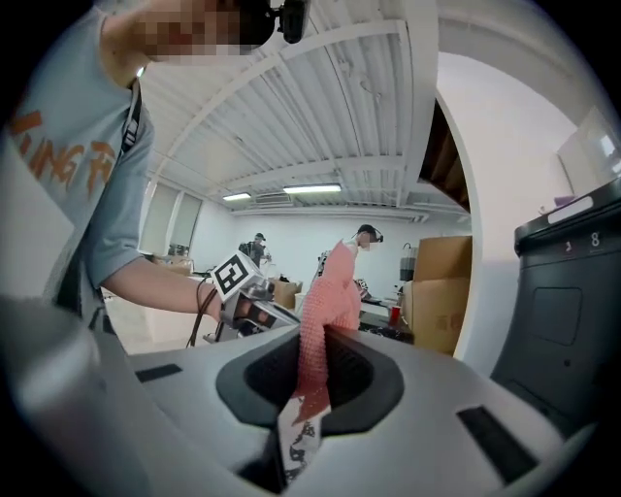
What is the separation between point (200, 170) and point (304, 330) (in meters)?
4.616

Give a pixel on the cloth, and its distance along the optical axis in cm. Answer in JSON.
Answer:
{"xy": [330, 301], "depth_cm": 10.4}

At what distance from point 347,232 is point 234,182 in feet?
10.654

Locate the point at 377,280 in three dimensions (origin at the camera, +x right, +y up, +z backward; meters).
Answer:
(1.440, -0.597, -3.080)

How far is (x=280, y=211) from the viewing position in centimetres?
409.7

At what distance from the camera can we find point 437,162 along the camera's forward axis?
4.589ft

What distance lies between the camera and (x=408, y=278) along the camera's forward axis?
1.565m

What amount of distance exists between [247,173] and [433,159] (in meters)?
3.599

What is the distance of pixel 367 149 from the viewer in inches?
71.95

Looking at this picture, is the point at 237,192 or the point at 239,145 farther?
the point at 237,192

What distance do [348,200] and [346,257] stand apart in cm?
375.6

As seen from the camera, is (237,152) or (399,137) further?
(237,152)

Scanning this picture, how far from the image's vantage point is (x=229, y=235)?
4.753 metres

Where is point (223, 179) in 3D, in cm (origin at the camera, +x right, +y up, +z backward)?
(-242.0, 200.7, -336.1)

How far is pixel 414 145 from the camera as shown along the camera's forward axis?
1.268m

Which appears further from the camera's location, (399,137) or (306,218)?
(306,218)

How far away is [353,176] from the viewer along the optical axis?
8.327 feet

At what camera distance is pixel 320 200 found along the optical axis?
12.678 ft
